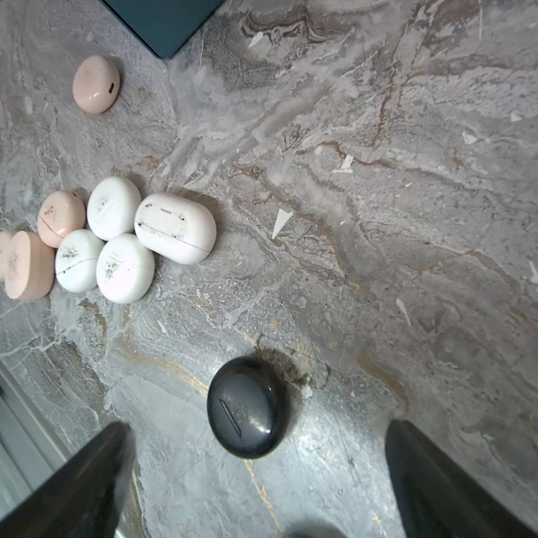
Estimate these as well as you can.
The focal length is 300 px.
What's the distance to the black case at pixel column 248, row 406 from the camera position? Use cm. Format: JSON
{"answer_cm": 16.0}
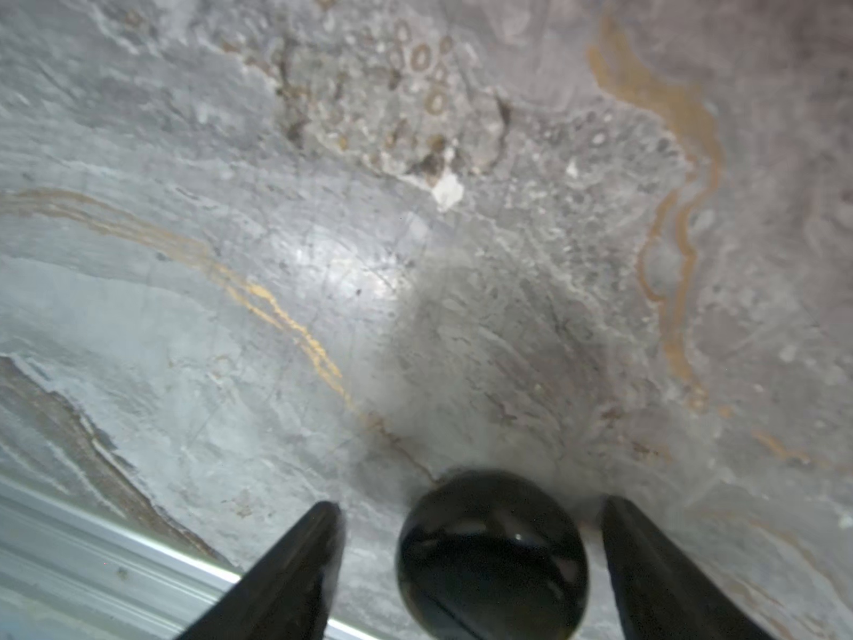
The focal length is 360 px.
What's the distance to the black case at pixel column 492, row 555 from the camera position? Use cm. Format: JSON
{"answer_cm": 8.7}
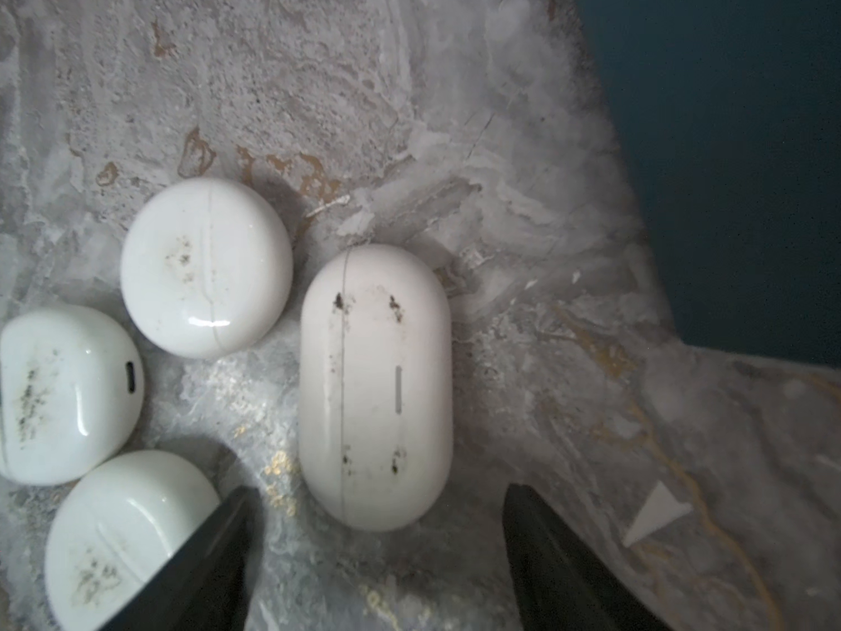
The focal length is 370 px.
What's the distance to the round case at pixel column 128, row 535 from the camera position? Use cm. Format: JSON
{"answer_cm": 9.7}
